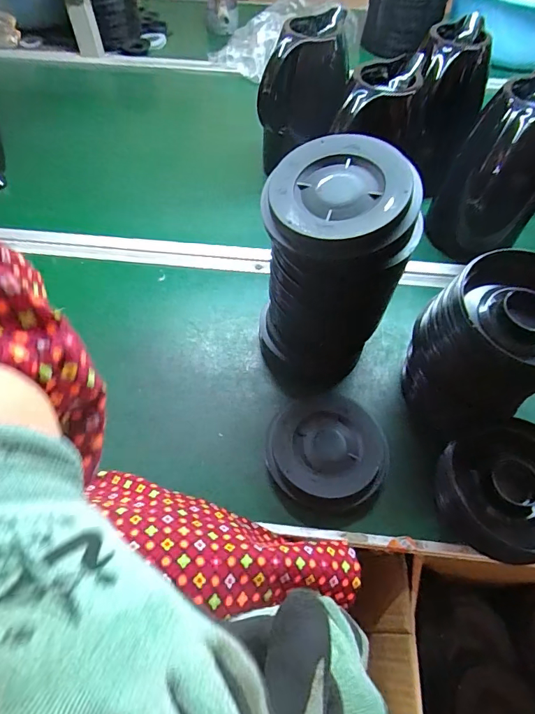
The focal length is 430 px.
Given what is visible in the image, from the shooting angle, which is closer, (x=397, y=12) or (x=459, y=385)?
(x=459, y=385)

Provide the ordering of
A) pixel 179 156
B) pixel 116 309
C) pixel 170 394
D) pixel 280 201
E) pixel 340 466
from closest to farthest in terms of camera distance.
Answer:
pixel 280 201
pixel 340 466
pixel 170 394
pixel 116 309
pixel 179 156

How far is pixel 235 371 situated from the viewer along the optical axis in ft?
1.653

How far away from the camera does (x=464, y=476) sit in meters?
0.418

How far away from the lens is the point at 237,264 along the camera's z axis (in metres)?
0.596

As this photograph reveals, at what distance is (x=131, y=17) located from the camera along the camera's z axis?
887 millimetres

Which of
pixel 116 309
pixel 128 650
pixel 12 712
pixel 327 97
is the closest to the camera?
pixel 12 712

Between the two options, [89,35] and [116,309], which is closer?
[116,309]

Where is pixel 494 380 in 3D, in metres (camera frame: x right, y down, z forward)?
(0.229, 0.024, 0.429)

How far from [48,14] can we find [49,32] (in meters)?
0.059

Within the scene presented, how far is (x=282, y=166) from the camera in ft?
1.148

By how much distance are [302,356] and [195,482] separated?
0.174 m

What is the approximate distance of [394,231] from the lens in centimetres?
31.1

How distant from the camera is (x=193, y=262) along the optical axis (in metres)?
0.599

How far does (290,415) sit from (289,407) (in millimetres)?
10

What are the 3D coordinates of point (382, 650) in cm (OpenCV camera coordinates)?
(10.9, 27.8, 40.3)

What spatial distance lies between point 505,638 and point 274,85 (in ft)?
2.699

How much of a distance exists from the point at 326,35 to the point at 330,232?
1.320 feet

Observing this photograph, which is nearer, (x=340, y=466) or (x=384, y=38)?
(x=340, y=466)

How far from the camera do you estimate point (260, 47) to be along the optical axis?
0.819m

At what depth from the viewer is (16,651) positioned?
0.284 ft

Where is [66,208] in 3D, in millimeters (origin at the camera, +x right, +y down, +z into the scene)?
(-476, -351, 1007)

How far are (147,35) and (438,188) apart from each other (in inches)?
29.34
